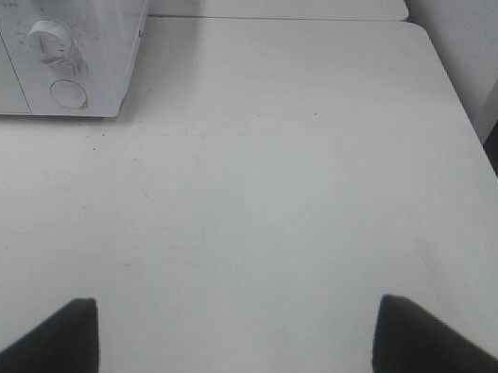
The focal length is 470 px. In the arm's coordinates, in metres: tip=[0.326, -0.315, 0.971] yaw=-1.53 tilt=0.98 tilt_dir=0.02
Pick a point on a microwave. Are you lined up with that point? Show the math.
Microwave: at (38, 57)
Where the gripper would land if it went straight down: below the picture
Gap right in the picture ≈ -0.173 m
Gap up in the picture ≈ 0.326 m
Picture right, in the arm's axes = (cos(yaw), sin(yaw)) = (cos(-1.53), sin(-1.53)) = (0.041, -0.999)
Picture up, in the arm's axes = (-sin(yaw), cos(yaw)) = (0.999, 0.041)
Move = gap right * picture right + gap up * picture up = -0.173 * (0.041, -0.999) + 0.326 * (0.999, 0.041) = (0.319, 0.186) m
New position = tip + move = (0.326, -0.315) + (0.319, 0.186) = (0.645, -0.129) m
Distance to move = sqrt(0.319^2 + 0.186^2) = 0.369 m
Lined up (within 0.02 m)? 0.369 >= 0.02, so no
